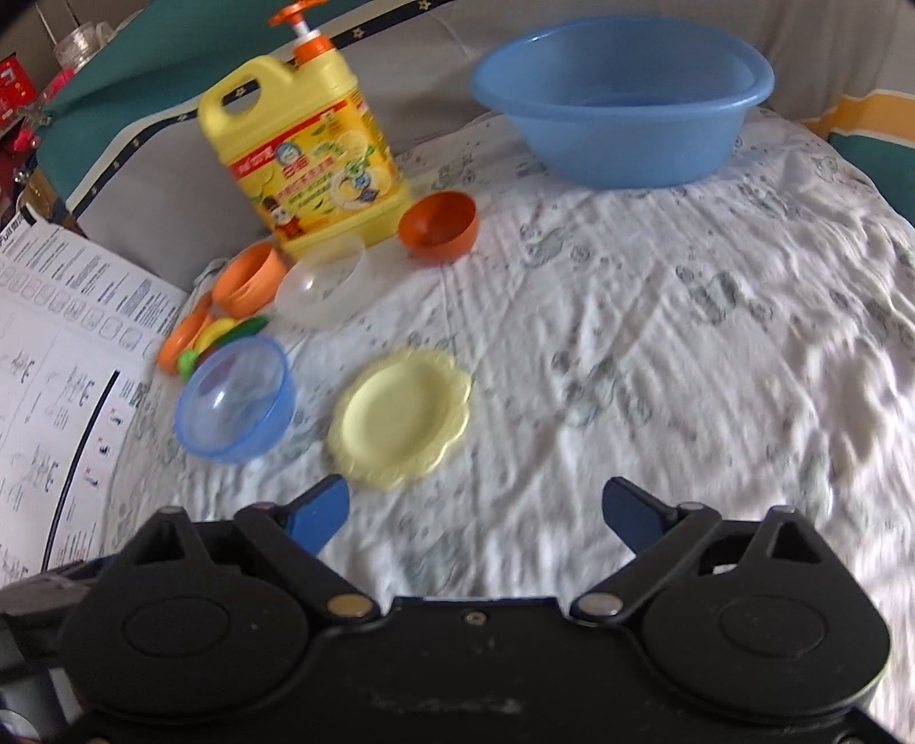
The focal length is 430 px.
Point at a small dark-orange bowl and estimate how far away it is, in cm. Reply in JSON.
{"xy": [438, 224], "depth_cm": 34.1}
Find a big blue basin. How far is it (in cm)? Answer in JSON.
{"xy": [620, 97], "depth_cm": 39.3}
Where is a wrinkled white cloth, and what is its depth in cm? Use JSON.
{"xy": [658, 355], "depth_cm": 22.3}
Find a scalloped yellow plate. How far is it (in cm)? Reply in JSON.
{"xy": [400, 418], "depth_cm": 26.2}
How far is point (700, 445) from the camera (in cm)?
18.4
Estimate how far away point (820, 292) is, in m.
0.199
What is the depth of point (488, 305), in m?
0.294
